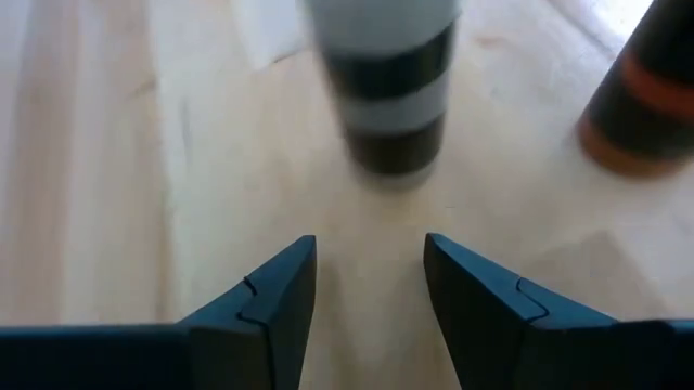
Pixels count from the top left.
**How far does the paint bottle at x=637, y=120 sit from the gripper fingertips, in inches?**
3.2 inches

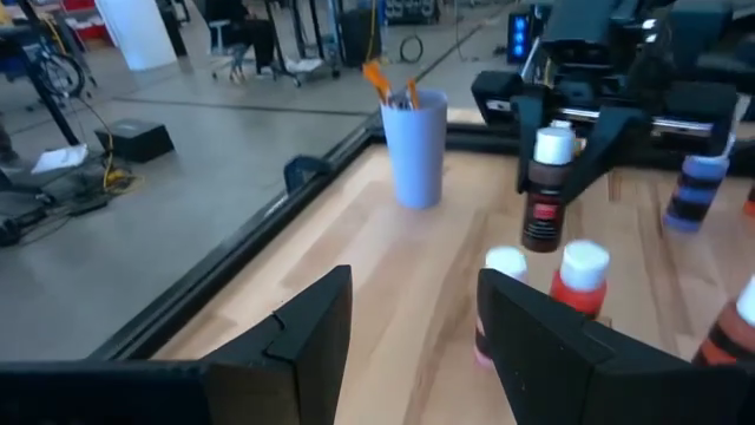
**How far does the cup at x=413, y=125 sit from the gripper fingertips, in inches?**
12.9 inches

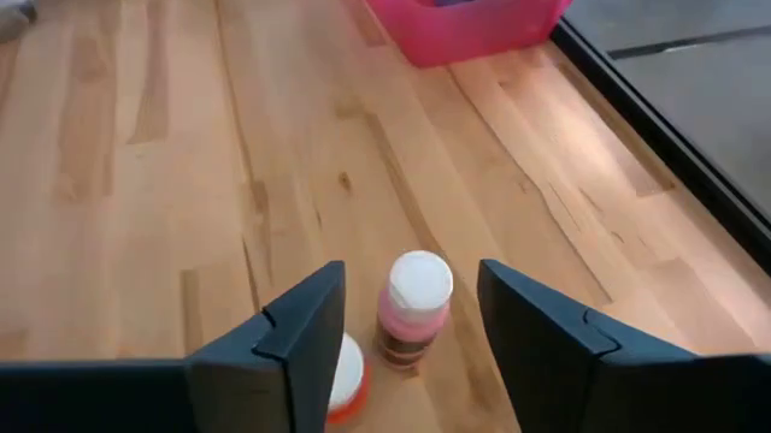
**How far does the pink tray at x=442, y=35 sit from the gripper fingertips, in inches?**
12.6 inches

